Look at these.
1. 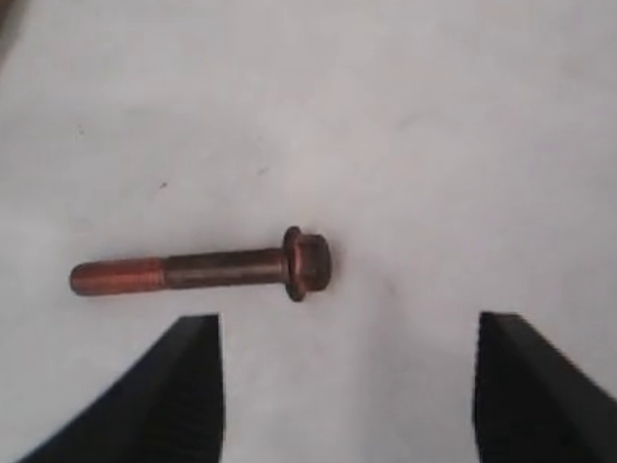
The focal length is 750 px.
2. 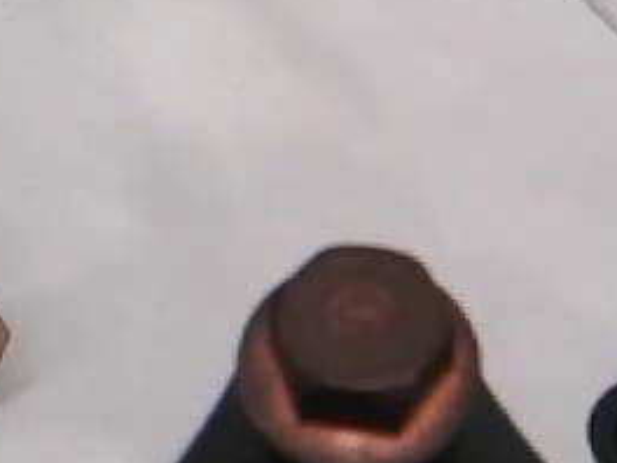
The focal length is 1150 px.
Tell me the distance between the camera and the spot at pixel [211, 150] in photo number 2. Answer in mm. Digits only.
584

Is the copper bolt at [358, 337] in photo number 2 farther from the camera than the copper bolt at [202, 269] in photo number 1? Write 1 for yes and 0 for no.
0

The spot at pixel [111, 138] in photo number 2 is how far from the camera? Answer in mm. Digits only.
559

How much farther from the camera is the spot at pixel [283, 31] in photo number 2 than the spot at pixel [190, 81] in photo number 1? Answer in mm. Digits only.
419

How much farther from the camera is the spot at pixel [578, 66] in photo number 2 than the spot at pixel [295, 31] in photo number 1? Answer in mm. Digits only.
537

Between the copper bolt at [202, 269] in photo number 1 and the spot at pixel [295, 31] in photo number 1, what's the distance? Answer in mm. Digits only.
84

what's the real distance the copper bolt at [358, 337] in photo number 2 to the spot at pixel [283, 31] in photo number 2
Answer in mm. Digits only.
590

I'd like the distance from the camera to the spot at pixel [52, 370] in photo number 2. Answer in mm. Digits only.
476

